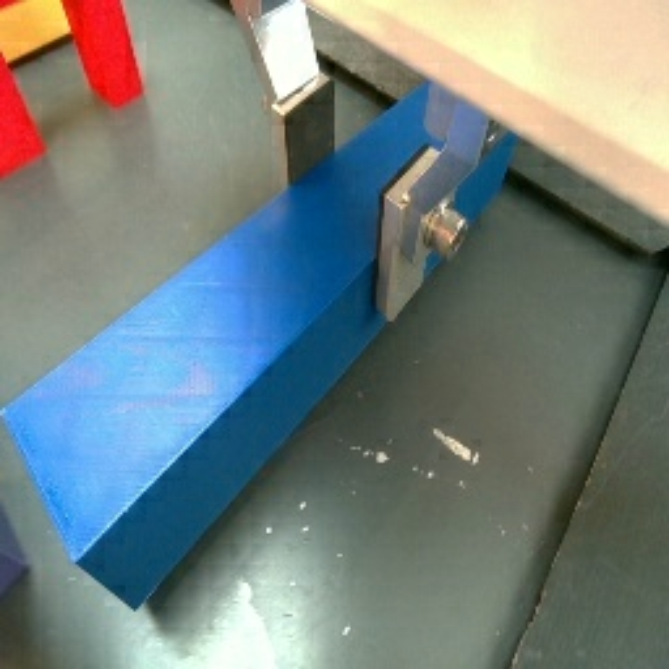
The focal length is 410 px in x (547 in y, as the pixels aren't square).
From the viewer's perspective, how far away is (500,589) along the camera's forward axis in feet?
0.416

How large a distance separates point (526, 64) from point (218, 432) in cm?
8.2

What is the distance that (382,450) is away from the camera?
147 mm

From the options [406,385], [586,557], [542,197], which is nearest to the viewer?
[586,557]

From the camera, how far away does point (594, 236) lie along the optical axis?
7.99 inches

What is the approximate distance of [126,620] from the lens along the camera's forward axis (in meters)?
0.120

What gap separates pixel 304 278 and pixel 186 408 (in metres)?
0.042

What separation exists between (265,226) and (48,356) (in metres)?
0.103

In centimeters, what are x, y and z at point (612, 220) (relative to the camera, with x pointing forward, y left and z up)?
(19.4, -13.7, 4.1)

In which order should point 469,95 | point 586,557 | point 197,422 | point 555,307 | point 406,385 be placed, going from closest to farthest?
point 469,95
point 197,422
point 586,557
point 406,385
point 555,307

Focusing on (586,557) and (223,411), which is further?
(586,557)

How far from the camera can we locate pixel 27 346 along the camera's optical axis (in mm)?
162

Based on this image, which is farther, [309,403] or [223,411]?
[309,403]

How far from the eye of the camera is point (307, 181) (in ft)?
0.453

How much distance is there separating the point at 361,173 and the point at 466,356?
0.071m

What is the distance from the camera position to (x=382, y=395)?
0.157 metres

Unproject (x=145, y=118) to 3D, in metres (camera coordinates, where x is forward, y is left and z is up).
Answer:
(0.237, 0.107, 0.095)

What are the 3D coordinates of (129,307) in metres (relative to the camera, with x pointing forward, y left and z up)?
(0.167, 0.082, 0.008)

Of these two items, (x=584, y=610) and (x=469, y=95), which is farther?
(x=584, y=610)

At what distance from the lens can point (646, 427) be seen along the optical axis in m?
0.135

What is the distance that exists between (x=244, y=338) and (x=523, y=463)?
107 millimetres

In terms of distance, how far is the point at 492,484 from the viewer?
142 millimetres

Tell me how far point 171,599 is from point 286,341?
7.2 centimetres
